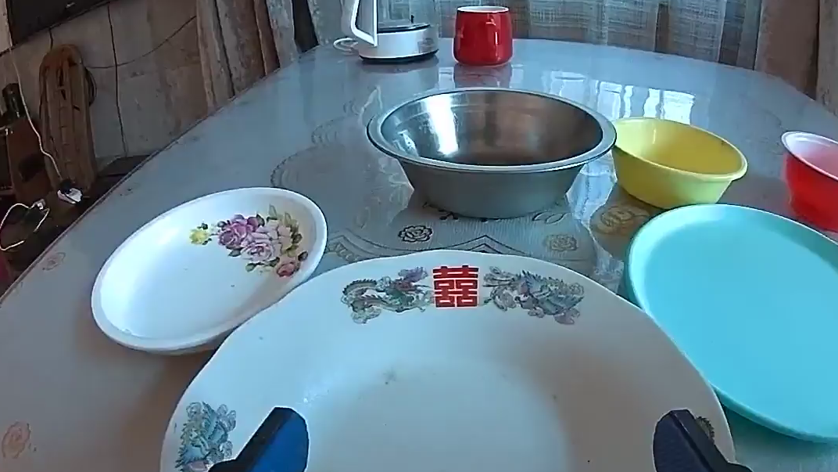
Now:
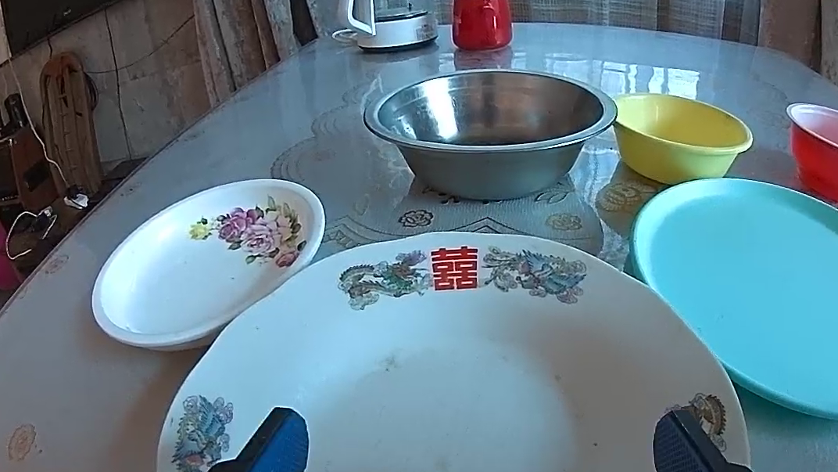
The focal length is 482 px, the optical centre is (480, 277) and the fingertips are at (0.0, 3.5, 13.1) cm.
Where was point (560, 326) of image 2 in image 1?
[558, 346]
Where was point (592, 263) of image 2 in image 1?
[589, 286]
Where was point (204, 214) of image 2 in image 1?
[204, 220]
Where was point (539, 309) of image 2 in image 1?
[537, 329]
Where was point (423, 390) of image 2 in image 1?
[422, 404]
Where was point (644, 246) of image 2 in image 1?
[639, 270]
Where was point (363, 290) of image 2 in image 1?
[366, 304]
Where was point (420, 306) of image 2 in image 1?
[421, 322]
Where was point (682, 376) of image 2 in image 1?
[674, 398]
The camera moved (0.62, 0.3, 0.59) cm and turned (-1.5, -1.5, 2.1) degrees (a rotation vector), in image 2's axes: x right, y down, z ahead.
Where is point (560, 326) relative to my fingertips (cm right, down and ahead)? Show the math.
Same point in image 1: (558, 346)
Lens distortion: small
With the camera's turn undone = (558, 346) rotated by (1.5, 1.5, -2.1) degrees = (573, 330)
Shift in x = 573 - 560 = 13 px
Pixels from centre = 573 - 480 = 93 px
Depth = (focal length · move right - pixels from centre · move ahead) / shift = (482 · 0.62 - 93 · 0.59) / 13 = (298.84 - 54.87) / 13 = 243.97 / 13 = 18.8 cm
Right of the camera = (x - centre x) · depth / focal length = (560 - 480) · 18.8 / 482 = 3.1 cm
Down from the camera = (y - centre y) · depth / focal length = (326 - 277) · 18.8 / 482 = 1.9 cm
Offset = (right, down, depth) - fingertips = (3.1, 1.9, 18.8) - (0.0, 3.5, 13.1) = (3.1, -1.6, 5.7) cm
Would the fingertips close on that exact spot? no
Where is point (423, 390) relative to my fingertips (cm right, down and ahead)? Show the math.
Same point in image 1: (422, 404)
Lens distortion: small
With the camera's turn undone = (422, 404) rotated by (1.5, 1.5, -2.1) degrees = (440, 392)
Shift in x = 440 - 423 = 17 px
Pixels from centre = 440 - 480 = -40 px
Depth = (focal length · move right - pixels from centre · move ahead) / shift = (482 · 0.62 - (-40) · 0.59) / 17 = (298.84 - (-23.6)) / 17 = 322.44 / 17 = 19.0 cm
Right of the camera ≈ -2.3 cm
Down from the camera ≈ 4.6 cm
Offset = (right, down, depth) - fingertips = (-2.3, 4.6, 19.0) - (0.0, 3.5, 13.1) = (-2.3, 1.1, 5.9) cm
Would the fingertips close on that exact spot? no
